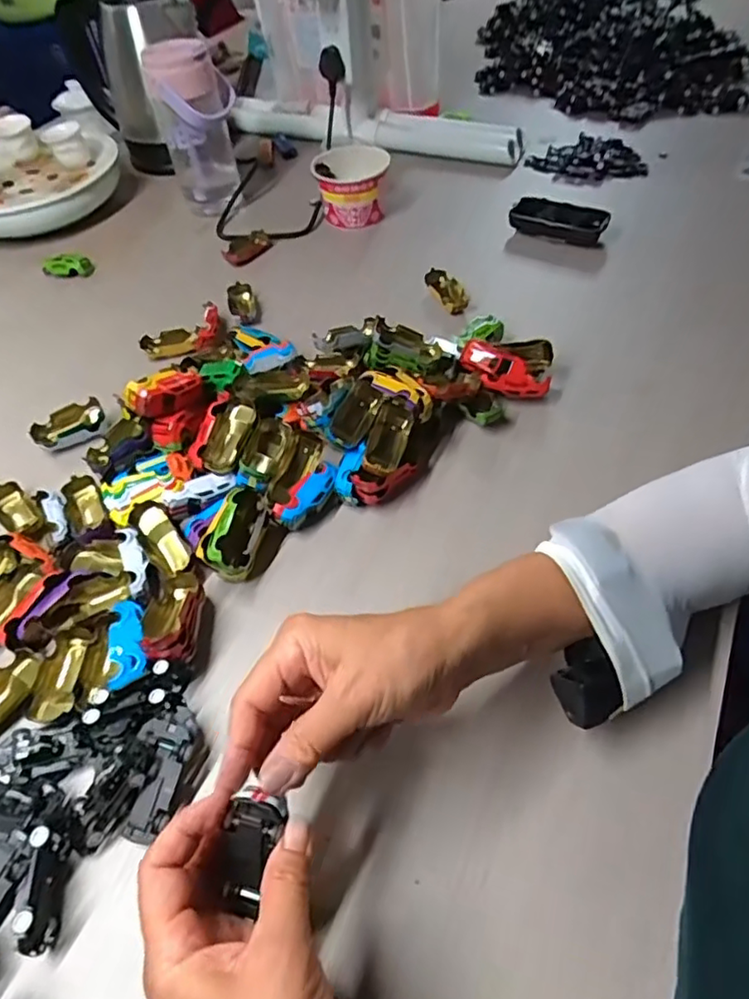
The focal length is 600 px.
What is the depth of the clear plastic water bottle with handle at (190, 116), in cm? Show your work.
Edges: (165, 40), (223, 211)
Real size ~ 22.7 cm
Size in the image = sqrt((223 - 165)**2 + (211 - 40)**2) = 181 px
Depth = focal length * real size / size in the image = 600 * 22.7 / 181 = 75.2 cm
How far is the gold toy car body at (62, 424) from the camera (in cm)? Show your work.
Edges: (35, 443), (103, 409)
Real size ~ 7.1 cm
Size in the image = sqrt((103 - 35)**2 + (443 - 409)**2) = 76 px
Depth = focal length * real size / size in the image = 600 * 7.1 / 76 = 56.1 cm
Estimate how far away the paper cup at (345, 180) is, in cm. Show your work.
Edges: (350, 143), (350, 229)
Real size ~ 10.9 cm
Size in the image = 229 - 143 = 86 px
Depth = focal length * real size / size in the image = 600 * 10.9 / 86 = 76.0 cm
